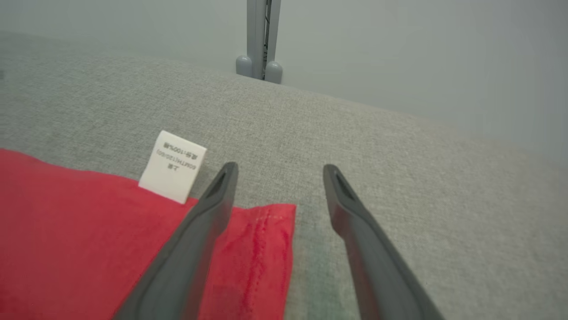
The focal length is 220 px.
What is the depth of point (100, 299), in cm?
7.8
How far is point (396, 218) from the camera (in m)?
0.131
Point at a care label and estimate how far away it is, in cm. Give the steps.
Location: (173, 165)
Edge pixels: (160, 195), (184, 139)
Span in the image = √((184 - 160)² + (195 - 139)²) = 61 px
True span ≈ 3.1 cm
Depth = focal length × true span / span in the image = 220 × 3.1 / 61 = 11.2 cm
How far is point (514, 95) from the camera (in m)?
0.415
